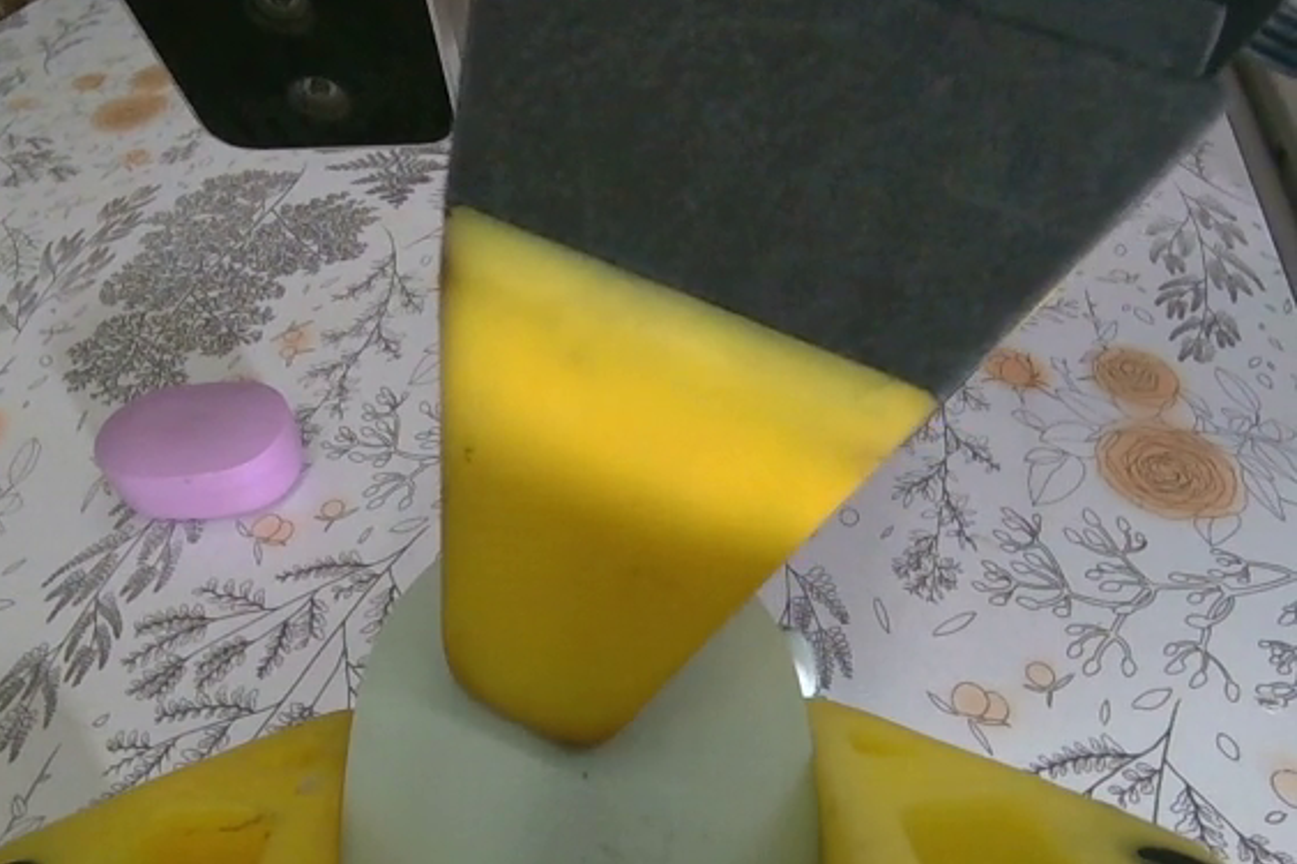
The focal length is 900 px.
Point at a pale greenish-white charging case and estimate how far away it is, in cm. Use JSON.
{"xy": [565, 853], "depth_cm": 6.7}
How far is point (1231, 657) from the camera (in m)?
0.225
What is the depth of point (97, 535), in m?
0.276
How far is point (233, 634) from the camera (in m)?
0.248
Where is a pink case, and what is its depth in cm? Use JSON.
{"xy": [199, 450], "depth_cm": 26.2}
